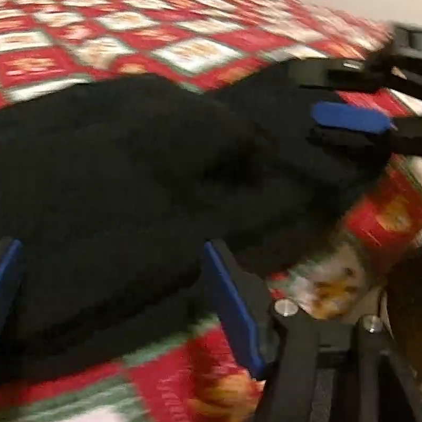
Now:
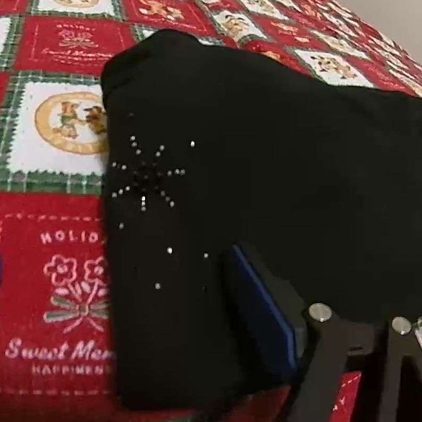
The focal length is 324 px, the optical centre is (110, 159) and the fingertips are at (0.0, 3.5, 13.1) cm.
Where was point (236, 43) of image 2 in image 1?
[99, 69]
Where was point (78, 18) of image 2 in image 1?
out of view
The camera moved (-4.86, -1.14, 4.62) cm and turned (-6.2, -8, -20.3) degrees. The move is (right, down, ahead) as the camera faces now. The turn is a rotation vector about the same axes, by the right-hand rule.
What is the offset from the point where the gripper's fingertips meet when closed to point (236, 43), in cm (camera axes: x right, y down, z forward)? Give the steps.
Match in image 1: (99, 69)
Lens distortion: too large to triangulate
Depth by eye ≈ 29.2 cm
Right of the camera ≈ 12.5 cm
Down from the camera ≈ -11.6 cm
Offset = (right, down, depth) - fingertips = (12.5, -11.6, 29.2) - (0.0, 3.5, 13.1) = (12.5, -15.1, 16.1) cm
Is that point where the fingertips would close? no
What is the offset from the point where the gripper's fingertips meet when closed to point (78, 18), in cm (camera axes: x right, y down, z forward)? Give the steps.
Match in image 1: out of view, so can't triangulate
Depth by eye ≈ 27.3 cm
Right of the camera ≈ -2.9 cm
Down from the camera ≈ -12.8 cm
Offset = (right, down, depth) - fingertips = (-2.9, -12.8, 27.3) - (0.0, 3.5, 13.1) = (-2.9, -16.3, 14.2) cm
Is that point where the fingertips would close? no
